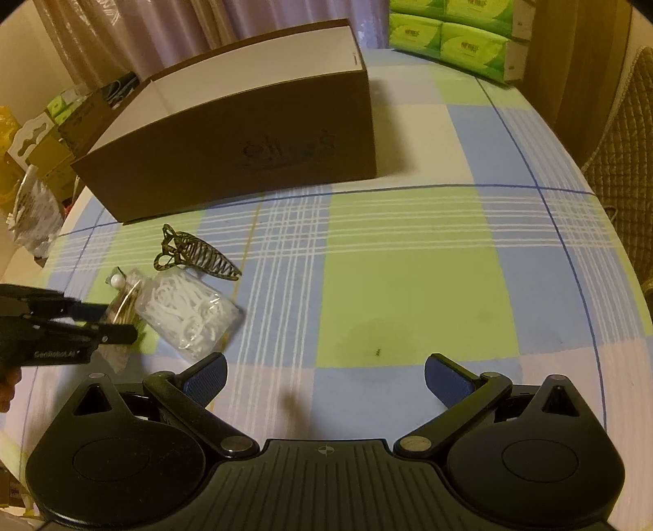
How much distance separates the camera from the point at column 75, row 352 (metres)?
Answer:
0.159 metres.
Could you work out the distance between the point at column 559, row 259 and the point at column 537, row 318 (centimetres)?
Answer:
6.9 centimetres.
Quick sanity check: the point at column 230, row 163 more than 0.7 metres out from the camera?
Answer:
No.
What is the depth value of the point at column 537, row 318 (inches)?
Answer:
7.6 inches.
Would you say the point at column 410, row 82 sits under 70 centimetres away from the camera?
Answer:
Yes.
